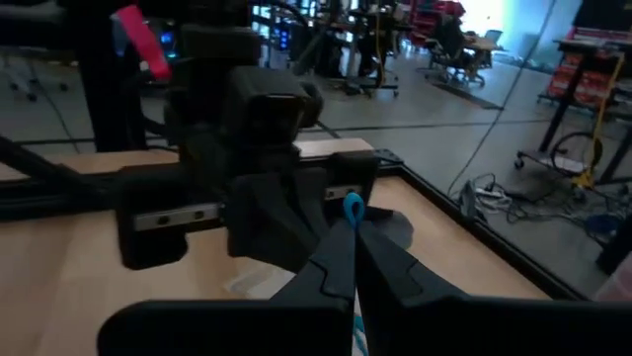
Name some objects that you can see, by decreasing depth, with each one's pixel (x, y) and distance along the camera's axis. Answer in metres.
1. office chair: [447, 52], 5.183 m
2. wooden desk: [474, 43], 5.017 m
3. black metal cart: [543, 156], 2.489 m
4. office chair: [32, 24], 0.630 m
5. wooden desk: [61, 278], 0.323 m
6. pink tape strip: [146, 44], 0.225 m

